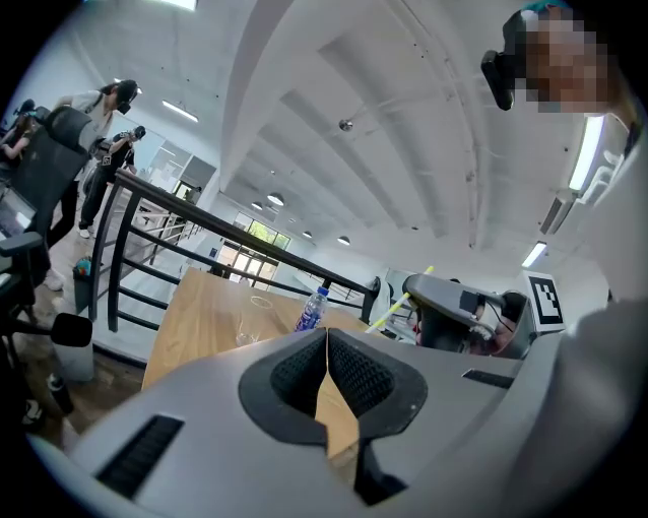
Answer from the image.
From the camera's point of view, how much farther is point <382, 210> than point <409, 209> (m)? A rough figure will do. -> 0.8 m
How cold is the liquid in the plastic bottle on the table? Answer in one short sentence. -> I can't tell the liquid's temperature from a photo.
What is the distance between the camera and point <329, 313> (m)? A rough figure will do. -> 1.1 m
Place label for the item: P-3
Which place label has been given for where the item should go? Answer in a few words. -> P-3
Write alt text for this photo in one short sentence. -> A wide-angle view past a grey gripper shows a wooden table, a black railing and people in a bright white room.
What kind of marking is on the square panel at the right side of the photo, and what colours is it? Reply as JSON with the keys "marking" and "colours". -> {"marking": "blocky square code-like pattern", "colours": ["black", "white"]}
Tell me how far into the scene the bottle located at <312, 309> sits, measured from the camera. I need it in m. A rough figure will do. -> 0.5 m
